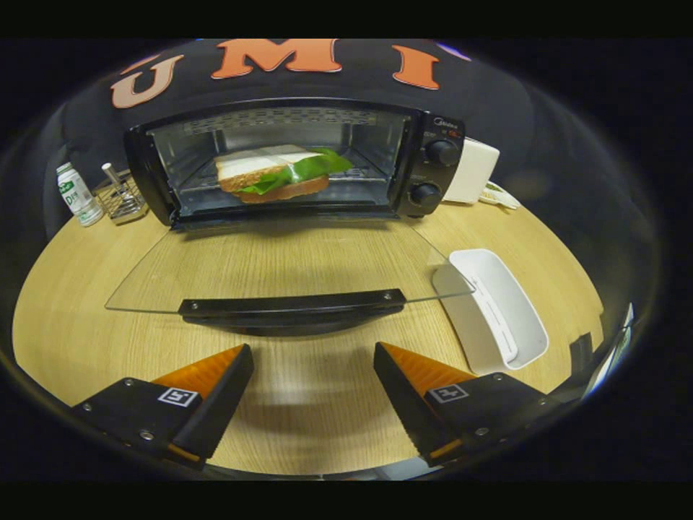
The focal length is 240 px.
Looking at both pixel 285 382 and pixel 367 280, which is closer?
pixel 285 382

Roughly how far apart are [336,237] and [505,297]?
0.212 metres

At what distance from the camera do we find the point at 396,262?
0.260 metres

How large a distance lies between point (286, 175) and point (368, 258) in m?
0.132

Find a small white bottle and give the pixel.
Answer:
(79, 191)

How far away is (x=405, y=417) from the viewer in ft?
0.283

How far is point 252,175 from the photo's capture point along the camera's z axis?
19.3 cm

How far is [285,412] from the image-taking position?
5.56 inches

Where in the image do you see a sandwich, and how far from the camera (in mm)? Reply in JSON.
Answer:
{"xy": [278, 173], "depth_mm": 192}

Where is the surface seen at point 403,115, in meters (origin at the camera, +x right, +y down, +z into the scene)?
(0.066, -0.170, 0.197)

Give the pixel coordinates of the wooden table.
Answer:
[60,302]

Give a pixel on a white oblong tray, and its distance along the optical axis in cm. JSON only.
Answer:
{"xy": [497, 306], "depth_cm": 22.2}

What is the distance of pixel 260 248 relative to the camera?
0.257 meters

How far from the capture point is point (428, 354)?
0.608 feet

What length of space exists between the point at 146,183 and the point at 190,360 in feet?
0.727

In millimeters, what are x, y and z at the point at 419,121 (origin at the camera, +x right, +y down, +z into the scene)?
(81, -162, 196)

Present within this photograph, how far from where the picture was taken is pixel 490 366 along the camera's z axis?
14.5cm

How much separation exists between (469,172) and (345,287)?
30.3 centimetres

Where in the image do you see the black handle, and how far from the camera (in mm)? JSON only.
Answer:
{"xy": [291, 302], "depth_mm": 152}

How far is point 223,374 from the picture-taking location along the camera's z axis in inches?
3.81

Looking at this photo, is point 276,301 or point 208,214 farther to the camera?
point 208,214

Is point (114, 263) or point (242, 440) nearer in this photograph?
point (242, 440)

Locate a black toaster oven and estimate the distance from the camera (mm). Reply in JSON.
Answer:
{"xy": [429, 167], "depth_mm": 238}
